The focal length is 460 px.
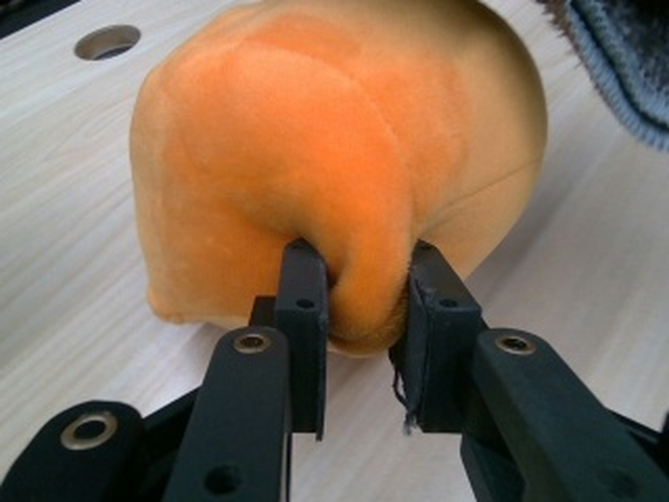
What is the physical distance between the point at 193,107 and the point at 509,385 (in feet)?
0.251

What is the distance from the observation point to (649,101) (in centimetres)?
12.1

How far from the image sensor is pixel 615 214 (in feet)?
0.681

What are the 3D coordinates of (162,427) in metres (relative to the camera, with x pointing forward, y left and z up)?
(0.064, 0.025, -0.025)

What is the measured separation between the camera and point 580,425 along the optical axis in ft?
0.177

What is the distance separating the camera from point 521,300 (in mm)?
184

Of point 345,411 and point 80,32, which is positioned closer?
point 345,411

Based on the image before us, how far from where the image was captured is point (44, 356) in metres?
0.178

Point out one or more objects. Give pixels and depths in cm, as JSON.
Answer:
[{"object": "orange plush toy", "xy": [335, 134], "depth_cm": 8.6}, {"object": "table", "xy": [9, 210], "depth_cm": 22.9}]

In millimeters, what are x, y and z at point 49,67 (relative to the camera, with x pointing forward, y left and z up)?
(313, 203, 130)

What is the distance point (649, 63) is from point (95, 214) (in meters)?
0.229

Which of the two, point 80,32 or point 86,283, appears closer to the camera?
point 86,283

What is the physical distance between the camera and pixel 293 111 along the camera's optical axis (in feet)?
0.285

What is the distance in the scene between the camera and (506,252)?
19.8 cm

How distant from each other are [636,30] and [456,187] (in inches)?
2.67

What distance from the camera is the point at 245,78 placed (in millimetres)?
88

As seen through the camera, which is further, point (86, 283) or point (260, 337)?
point (86, 283)

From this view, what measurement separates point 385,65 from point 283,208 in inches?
1.37
